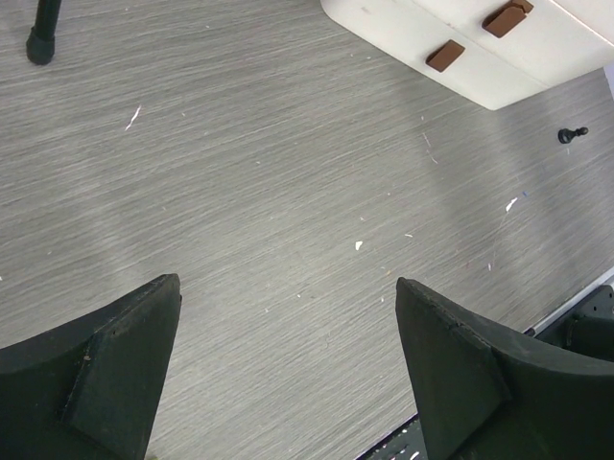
Pick the nearer of pixel [94, 172] and pixel [390, 301]. Return JSON. Answer: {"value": "pixel [94, 172]"}
Find how much deeper the grey table at [271, 183] is than pixel [36, 305] in this image. I need it in cm. Return JSON. Answer: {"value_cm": 8.9}
Which object has the greater depth, pixel [529, 358] or pixel [25, 44]? Return JSON. Answer: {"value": "pixel [25, 44]"}
